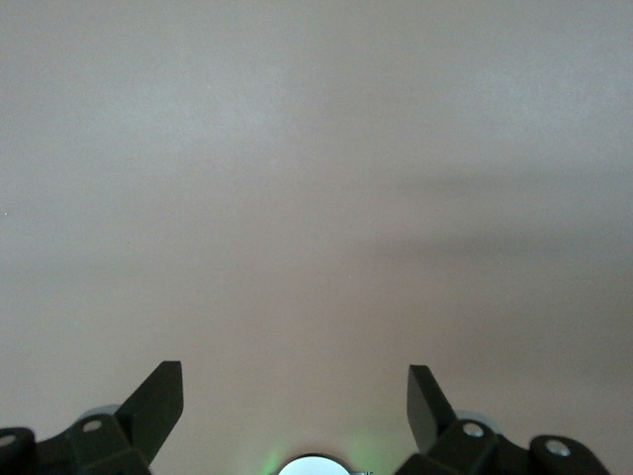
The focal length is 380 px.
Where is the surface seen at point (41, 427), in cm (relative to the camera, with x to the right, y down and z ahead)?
(-51.0, 34.1, 69.6)

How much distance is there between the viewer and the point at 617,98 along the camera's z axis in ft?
1.713

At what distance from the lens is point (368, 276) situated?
601 millimetres

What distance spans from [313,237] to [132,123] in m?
0.313

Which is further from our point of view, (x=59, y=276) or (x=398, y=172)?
(x=59, y=276)

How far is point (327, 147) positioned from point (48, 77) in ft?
1.350

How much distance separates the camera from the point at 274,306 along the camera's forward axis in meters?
0.619

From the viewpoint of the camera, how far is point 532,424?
0.655m

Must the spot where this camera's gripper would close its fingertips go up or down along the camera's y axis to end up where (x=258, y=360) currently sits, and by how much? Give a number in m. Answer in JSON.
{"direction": "down", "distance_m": 0.138}

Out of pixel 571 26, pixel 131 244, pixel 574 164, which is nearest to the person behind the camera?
pixel 571 26

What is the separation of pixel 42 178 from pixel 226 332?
371 millimetres

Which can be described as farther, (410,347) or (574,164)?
(410,347)

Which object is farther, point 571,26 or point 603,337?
point 603,337

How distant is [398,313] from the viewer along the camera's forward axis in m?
0.614

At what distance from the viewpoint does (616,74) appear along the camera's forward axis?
0.515 metres

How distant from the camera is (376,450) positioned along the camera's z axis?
0.682 meters

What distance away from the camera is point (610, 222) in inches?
22.22

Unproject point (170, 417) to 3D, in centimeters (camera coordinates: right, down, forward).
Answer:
(-5.5, 6.5, 14.0)

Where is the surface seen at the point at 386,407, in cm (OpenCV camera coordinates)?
(11.5, 28.5, 65.8)

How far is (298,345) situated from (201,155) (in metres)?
0.337

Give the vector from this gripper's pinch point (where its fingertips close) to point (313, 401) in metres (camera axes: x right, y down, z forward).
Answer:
(-0.001, 0.214, 0.497)

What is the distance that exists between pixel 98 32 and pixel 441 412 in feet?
2.085

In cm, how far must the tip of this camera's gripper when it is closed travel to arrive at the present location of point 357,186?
43.2

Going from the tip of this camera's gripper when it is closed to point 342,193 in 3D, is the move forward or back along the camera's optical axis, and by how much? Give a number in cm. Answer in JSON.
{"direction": "forward", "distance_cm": 40.6}

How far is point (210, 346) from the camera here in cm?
64.2

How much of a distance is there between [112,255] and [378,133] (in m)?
0.455

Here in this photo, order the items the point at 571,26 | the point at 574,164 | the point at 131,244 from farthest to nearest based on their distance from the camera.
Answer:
1. the point at 131,244
2. the point at 574,164
3. the point at 571,26
